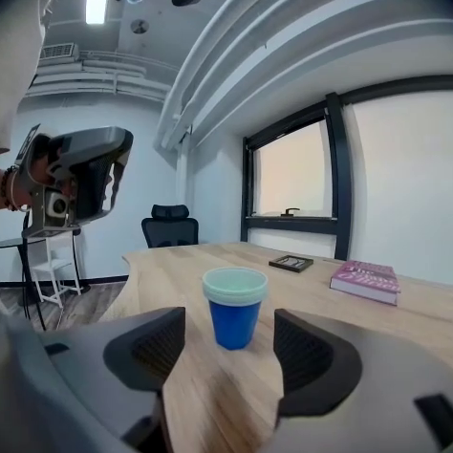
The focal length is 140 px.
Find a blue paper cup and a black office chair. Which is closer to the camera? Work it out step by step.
Blue paper cup: pixel (235, 309), depth ≈ 13.1 cm
Black office chair: pixel (170, 226), depth ≈ 125.4 cm
Depths: 13.1 < 125.4
Closer: blue paper cup
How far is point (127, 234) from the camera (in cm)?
178.3
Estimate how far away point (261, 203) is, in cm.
139.2
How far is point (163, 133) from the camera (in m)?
1.513
